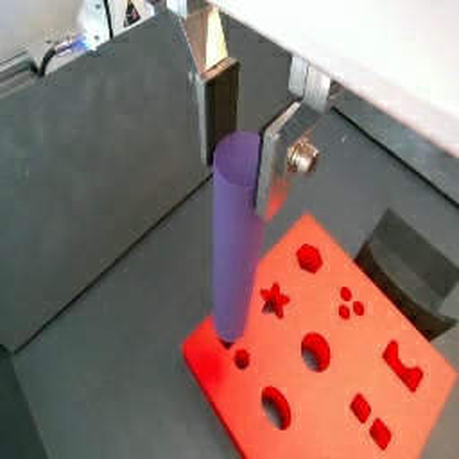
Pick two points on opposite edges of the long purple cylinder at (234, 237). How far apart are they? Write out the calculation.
Real size: about 3.0 cm
Edge pixels: (214, 237), (261, 238)
Size in pixels = sqrt((261 - 214)^2 + (238 - 237)^2) = 47 px
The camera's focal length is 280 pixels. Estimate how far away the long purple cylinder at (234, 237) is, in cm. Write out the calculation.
Distance = focal length * real size / size in pixels = 280 * 3.0 / 47 = 17.9 cm
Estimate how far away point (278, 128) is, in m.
0.121
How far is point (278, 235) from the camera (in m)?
0.451
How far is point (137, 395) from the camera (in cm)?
35.2
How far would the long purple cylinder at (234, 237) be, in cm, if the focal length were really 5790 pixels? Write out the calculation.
Distance = focal length * real size / size in pixels = 5790 * 3.0 / 47 = 369.6 cm
